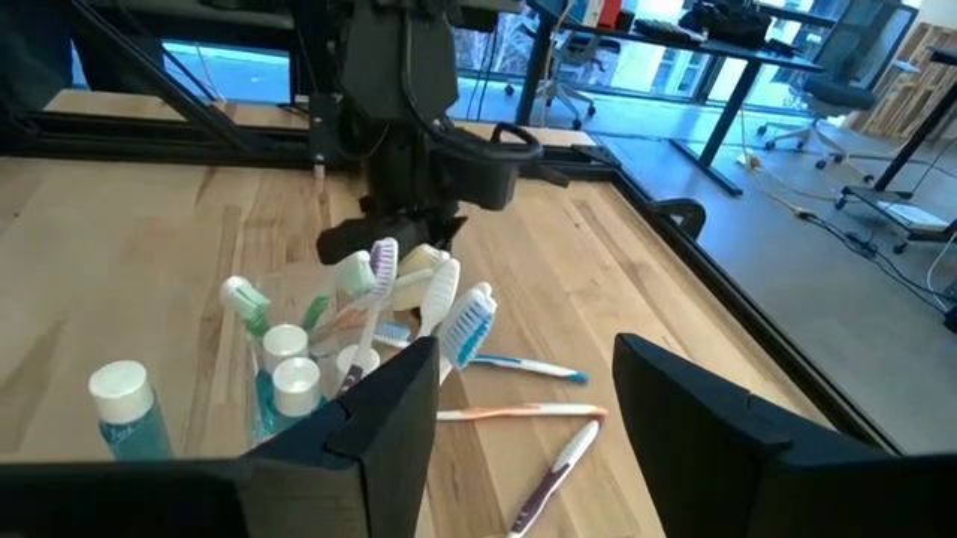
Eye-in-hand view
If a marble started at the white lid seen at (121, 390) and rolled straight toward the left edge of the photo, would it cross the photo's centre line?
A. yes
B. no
B
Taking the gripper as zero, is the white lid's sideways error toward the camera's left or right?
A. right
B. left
B
